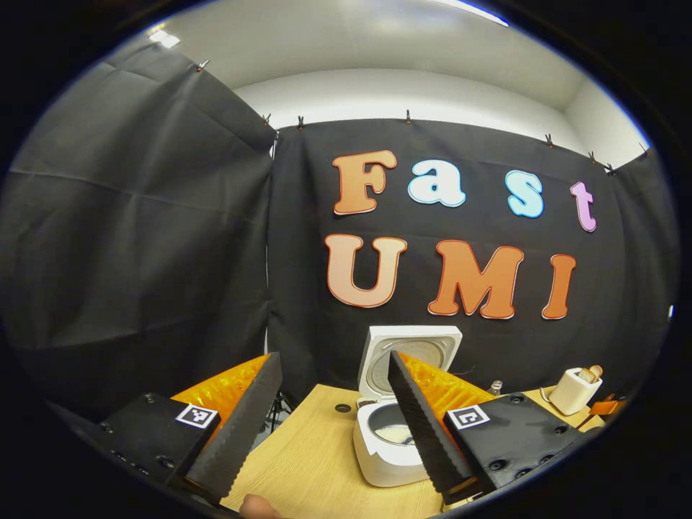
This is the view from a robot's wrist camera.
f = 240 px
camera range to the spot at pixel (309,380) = 101.8 cm.
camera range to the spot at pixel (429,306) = 81.4 cm.
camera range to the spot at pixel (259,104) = 104.7 cm.
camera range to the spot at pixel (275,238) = 103.6 cm.
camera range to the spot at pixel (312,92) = 100.2 cm.
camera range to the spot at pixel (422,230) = 85.2 cm.
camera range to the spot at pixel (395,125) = 92.7 cm.
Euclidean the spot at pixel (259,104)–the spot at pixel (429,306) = 155.4 cm.
